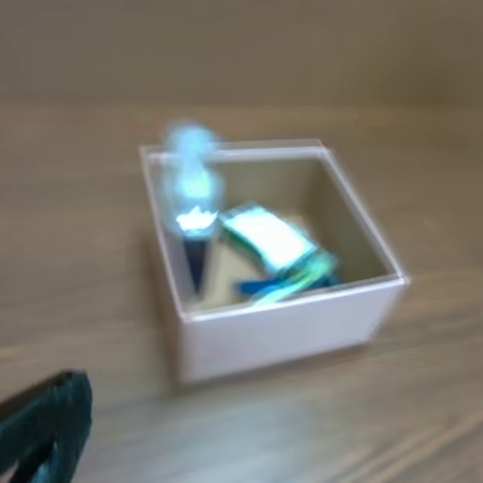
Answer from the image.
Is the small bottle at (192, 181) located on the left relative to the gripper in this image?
Yep.
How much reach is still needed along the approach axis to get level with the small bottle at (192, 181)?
25.3 centimetres.
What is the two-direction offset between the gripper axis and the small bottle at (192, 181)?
8.1 centimetres to the left, 3.4 centimetres down.
